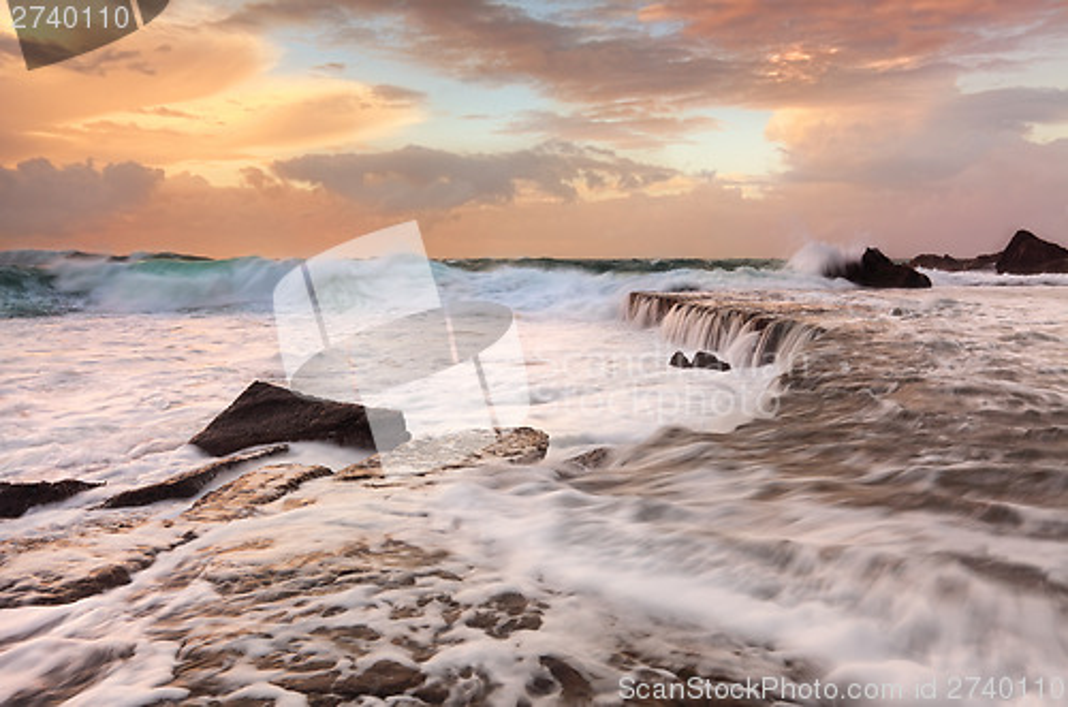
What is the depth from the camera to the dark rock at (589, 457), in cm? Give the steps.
Opposite edges: (572, 463), (611, 448)
True span parallel to the image plane ≈ 28.5 cm
Span in pixels = sqrt((611 - 572)^2 + (463 - 448)^2) = 42 px
Focal length ≈ 700 px
Depth = focal length * true span / span in pixels = 700 * 28.5 / 42 = 475.0 cm
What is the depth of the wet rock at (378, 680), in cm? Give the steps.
Opposite edges: (336, 680), (423, 680)
True span parallel to the image plane ≈ 26.1 cm
Span in pixels = 423 - 336 = 87 px
Depth = focal length * true span / span in pixels = 700 * 26.1 / 87 = 210.0 cm
